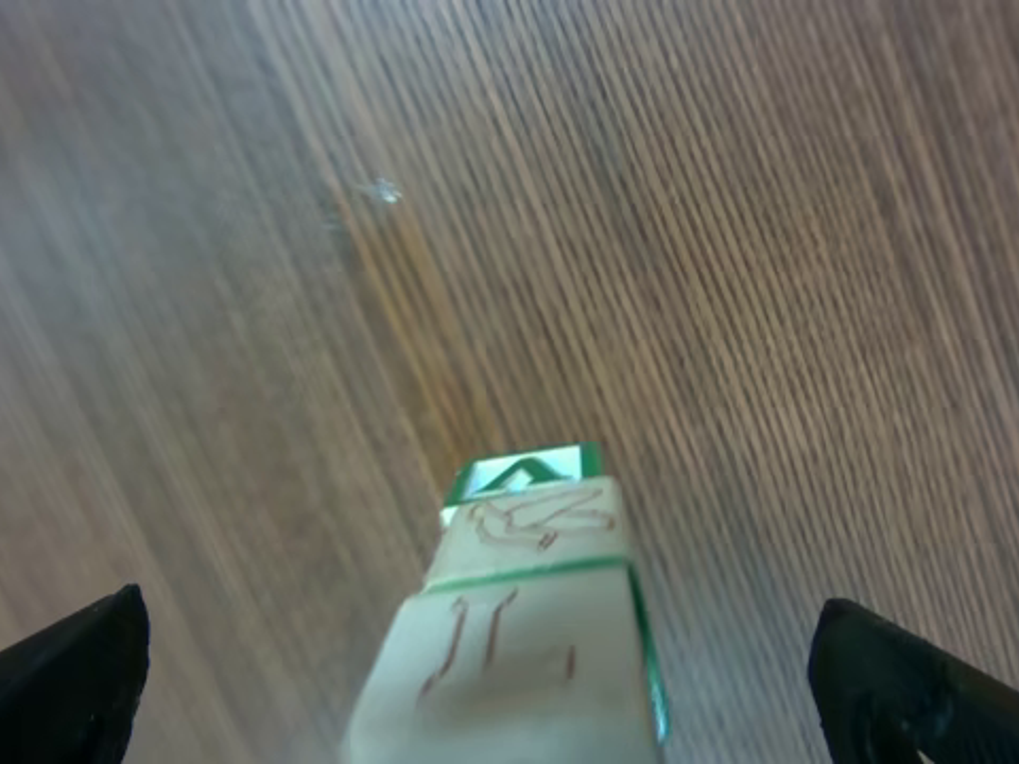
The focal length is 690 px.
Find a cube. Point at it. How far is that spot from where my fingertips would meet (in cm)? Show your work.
Where the fingertips would meet: at (478, 632), depth ≈ 9.5 cm
Cube: at (508, 680), depth ≈ 7.4 cm
Forward = object depth - fingertip depth = 7.4 - 9.5 = -2.1 cm
Right of the fingertips ≈ 0.3 cm
Down from the fingertips ≈ -0.3 cm
Straight-line distance = sqrt(forward^2 + right^2 + down^2) = sqrt((-2.1)^2 + 0.3^2 + (-0.3)^2) = 2.1 cm
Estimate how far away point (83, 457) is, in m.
0.164
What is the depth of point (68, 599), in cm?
17.3
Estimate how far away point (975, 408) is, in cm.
13.7
